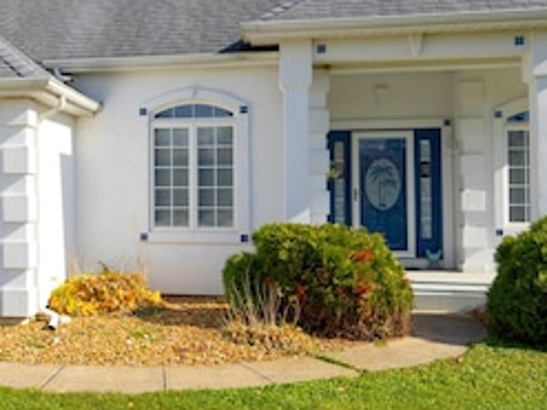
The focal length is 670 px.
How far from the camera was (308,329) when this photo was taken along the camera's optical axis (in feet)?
27.4

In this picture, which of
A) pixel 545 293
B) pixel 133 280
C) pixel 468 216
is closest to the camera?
pixel 545 293

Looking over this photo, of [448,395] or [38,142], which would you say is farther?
[38,142]

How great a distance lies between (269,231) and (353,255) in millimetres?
1069

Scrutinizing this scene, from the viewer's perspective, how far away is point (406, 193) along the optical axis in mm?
12244

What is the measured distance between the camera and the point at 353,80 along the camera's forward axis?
1206cm

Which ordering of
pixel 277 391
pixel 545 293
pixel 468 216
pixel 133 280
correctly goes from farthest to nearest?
pixel 468 216, pixel 133 280, pixel 545 293, pixel 277 391

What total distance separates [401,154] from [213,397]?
24.2ft

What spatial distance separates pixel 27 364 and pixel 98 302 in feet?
7.88

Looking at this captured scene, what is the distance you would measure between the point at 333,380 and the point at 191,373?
4.38 feet

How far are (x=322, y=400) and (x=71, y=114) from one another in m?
6.09

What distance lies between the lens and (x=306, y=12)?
30.7 ft

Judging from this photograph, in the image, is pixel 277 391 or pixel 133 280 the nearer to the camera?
pixel 277 391

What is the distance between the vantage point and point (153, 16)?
433 inches

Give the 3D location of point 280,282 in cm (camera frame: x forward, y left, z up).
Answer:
(832, -2, -91)

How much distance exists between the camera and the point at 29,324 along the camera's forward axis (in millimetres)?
8224

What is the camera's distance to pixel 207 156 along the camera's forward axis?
1045cm

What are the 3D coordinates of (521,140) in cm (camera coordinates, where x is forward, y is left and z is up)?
(1223, -409, 115)

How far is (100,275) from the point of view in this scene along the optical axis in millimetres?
9533

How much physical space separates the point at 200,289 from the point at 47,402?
5001mm

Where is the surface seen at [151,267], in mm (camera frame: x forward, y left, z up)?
(10409, 1944, -958)

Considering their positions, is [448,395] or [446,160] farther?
[446,160]

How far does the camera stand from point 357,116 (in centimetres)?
1213
